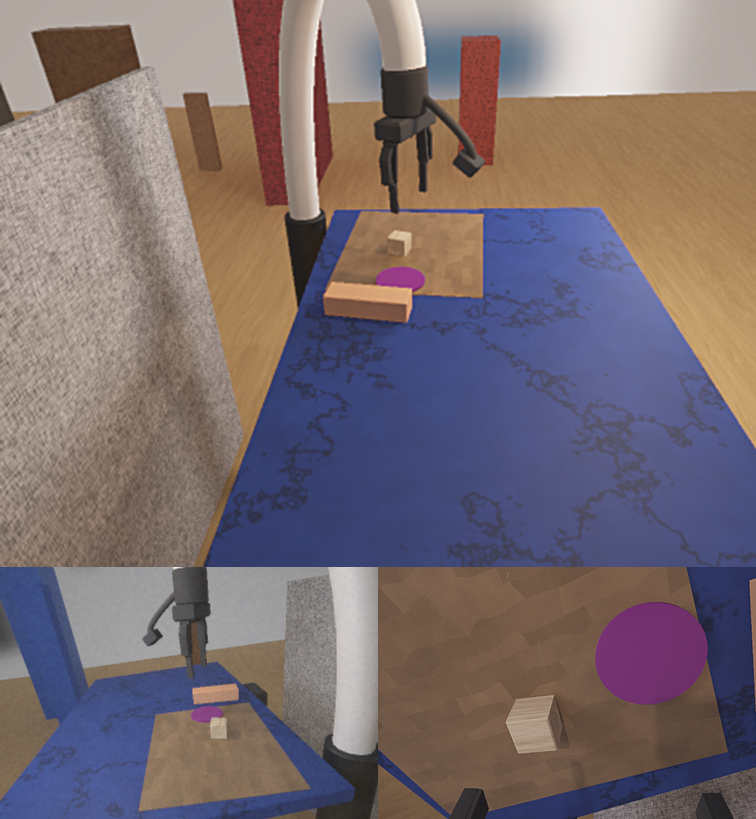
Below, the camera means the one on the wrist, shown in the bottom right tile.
How far in the gripper's pointing direction does the block seen at (535,725) lie beyond the fingertips?
A: 19 centimetres
B: 10 centimetres
B
The block seen at (535,725) right of the gripper?
A: Yes
B: No
B
